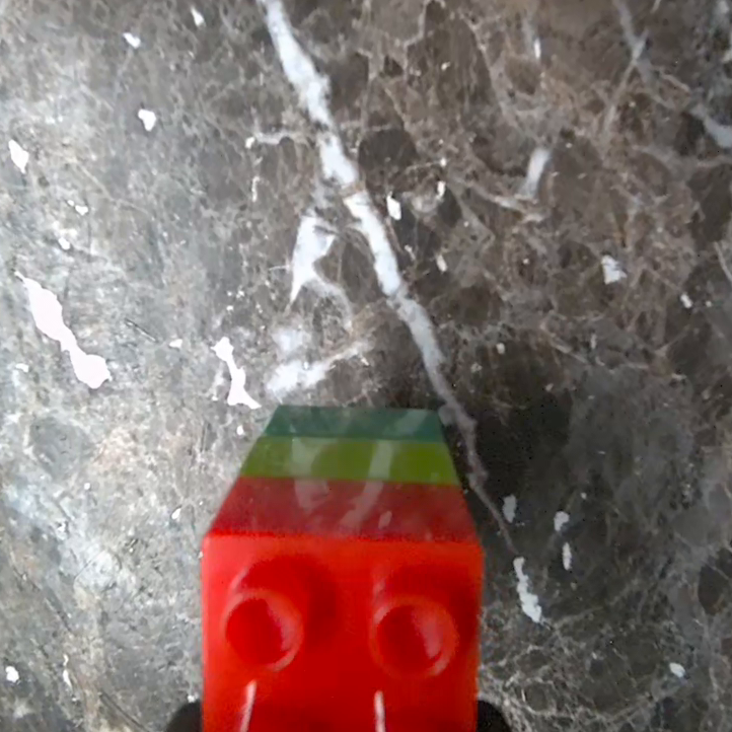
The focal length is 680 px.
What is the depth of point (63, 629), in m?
0.192
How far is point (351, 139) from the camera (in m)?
0.159
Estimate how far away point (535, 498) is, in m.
0.173
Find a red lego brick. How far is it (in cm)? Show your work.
Location: (341, 569)
Opposite edges: (204, 704), (474, 704)
Apparent span = 474 - 204 = 270 px
Real span: about 3.0 cm
Depth = focal length * real span / apparent span = 680 * 3.0 / 270 = 7.6 cm
